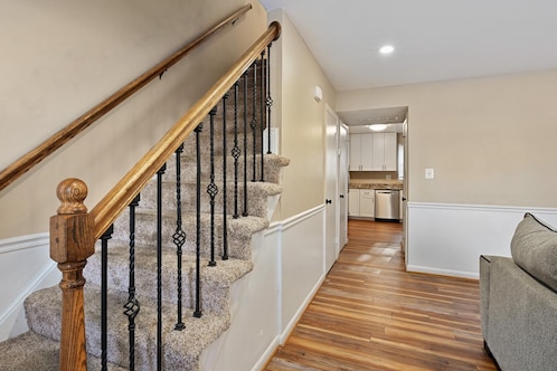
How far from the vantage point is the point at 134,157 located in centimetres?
199

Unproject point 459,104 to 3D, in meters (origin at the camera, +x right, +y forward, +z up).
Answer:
(2.04, 3.56, 0.92)

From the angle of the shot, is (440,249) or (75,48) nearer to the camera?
(75,48)

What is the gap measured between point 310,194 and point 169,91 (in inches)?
56.9

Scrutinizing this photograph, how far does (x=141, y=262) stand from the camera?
1439mm

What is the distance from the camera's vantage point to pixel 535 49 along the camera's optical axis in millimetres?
2776

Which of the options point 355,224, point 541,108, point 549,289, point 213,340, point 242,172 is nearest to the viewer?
point 213,340

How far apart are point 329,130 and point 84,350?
128 inches

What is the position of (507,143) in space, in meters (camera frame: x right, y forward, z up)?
(2.46, 3.41, 0.45)

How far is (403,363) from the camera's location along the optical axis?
1955 mm

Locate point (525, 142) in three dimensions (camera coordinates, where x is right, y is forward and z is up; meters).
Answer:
(2.60, 3.36, 0.45)

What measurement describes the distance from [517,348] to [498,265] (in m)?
0.48

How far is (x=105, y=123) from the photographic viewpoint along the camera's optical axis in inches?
69.7

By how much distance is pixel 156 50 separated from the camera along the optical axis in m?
2.09

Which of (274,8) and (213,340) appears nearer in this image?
(213,340)

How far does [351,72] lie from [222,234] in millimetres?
2519

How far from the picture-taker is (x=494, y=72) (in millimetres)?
3328

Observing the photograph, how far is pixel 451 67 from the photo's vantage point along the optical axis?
3196mm

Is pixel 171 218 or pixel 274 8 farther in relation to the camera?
pixel 274 8

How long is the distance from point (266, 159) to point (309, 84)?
1.13 metres

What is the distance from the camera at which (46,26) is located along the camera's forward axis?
1443mm

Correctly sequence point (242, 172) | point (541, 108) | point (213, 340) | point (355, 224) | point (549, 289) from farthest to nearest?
1. point (355, 224)
2. point (541, 108)
3. point (242, 172)
4. point (549, 289)
5. point (213, 340)

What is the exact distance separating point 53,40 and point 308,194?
200 centimetres
